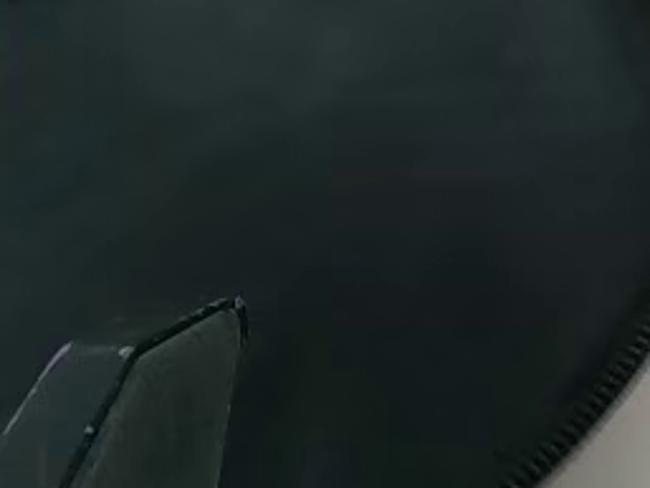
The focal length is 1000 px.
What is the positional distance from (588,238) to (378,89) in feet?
0.163

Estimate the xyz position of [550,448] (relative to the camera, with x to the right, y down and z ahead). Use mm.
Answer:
(28, 26, 121)

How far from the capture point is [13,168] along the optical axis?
0.621 feet

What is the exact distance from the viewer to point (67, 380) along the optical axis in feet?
0.262

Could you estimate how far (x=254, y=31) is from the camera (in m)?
0.192

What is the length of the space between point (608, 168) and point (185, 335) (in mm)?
79

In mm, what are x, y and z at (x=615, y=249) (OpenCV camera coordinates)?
(41, 1, 136)

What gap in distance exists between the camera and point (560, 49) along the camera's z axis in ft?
0.534

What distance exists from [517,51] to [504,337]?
5.6cm

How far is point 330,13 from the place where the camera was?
18.7cm

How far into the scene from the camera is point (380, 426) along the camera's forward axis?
13.1 centimetres

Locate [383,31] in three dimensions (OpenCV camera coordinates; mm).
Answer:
(11, -38, 180)

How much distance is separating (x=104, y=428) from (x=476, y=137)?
0.318 feet

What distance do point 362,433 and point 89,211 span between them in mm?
70

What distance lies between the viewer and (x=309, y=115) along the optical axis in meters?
0.171

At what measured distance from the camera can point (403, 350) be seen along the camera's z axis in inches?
5.38

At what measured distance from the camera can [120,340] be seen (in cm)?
8.6

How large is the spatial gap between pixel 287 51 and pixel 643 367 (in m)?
0.093
